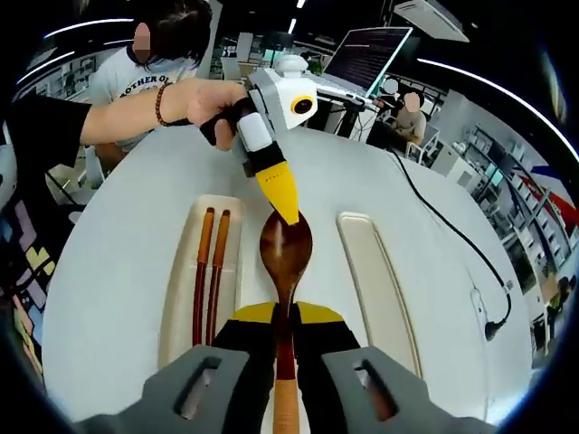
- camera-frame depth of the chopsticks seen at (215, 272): 6in
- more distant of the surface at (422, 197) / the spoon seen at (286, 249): the surface at (422, 197)
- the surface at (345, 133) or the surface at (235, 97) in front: the surface at (235, 97)
